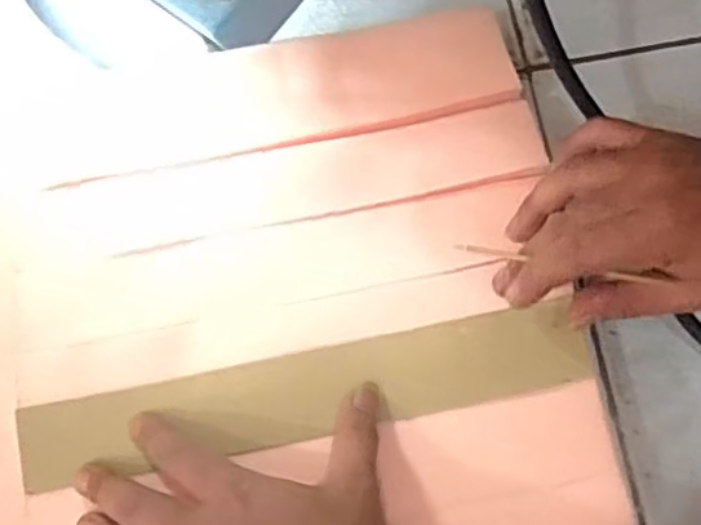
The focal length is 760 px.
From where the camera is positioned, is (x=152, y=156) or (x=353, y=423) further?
(x=152, y=156)

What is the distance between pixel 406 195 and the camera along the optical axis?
16.47 inches

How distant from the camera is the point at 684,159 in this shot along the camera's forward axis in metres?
0.338

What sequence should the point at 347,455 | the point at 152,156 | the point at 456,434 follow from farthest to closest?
the point at 152,156
the point at 456,434
the point at 347,455

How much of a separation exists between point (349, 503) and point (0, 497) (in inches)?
7.39

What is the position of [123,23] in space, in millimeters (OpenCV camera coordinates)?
(-146, -154, 493)

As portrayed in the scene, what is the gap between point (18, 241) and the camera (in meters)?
0.422

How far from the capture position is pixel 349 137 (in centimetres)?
43.1

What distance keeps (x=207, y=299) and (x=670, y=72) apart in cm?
32.5

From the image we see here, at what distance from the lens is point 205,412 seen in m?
0.398

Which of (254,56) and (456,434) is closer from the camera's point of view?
(456,434)

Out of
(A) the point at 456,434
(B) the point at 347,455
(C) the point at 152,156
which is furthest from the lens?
(C) the point at 152,156

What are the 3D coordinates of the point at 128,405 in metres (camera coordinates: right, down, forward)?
(-0.115, 0.075, 0.400)

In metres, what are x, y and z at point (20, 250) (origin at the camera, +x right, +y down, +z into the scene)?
(-0.179, -0.006, 0.421)

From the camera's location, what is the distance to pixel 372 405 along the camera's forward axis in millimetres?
383

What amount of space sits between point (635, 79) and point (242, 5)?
25.8 centimetres

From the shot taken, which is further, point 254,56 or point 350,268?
point 254,56

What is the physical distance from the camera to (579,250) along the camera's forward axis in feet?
1.094

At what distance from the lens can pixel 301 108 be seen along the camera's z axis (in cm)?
43.8

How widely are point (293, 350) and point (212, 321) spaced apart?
4.7cm

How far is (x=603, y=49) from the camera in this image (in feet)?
1.584

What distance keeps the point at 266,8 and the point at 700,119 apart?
0.287 meters

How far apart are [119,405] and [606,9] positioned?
38.7 centimetres
